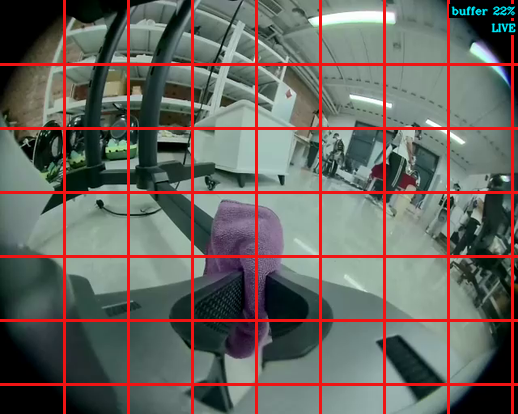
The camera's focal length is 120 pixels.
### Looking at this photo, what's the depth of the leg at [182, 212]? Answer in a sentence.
The leg at [182, 212] lies at roughly 17.3 cm from the camera.

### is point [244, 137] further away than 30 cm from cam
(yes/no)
Yes

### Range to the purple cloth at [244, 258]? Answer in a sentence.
The estimated depth of the purple cloth at [244, 258] from the camera is 9.9 cm.

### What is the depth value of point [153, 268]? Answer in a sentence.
Along the camera's viewing axis, point [153, 268] is 18.1 cm out.

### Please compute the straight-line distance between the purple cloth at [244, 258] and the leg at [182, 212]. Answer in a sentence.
The 3D distance between the purple cloth at [244, 258] and the leg at [182, 212] comes to 13.3 cm.

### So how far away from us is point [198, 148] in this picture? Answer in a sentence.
From the lens, point [198, 148] is about 97.1 cm away.

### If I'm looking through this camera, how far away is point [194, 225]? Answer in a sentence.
Seen from the camera, point [194, 225] lies at a depth of 16.2 cm.

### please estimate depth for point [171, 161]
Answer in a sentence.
The camera sees point [171, 161] at a depth of 32.8 cm.

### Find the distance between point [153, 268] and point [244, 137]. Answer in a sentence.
Taking depth into account, point [153, 268] and point [244, 137] are 62.7 cm apart.

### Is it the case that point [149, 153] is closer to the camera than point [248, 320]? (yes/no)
No

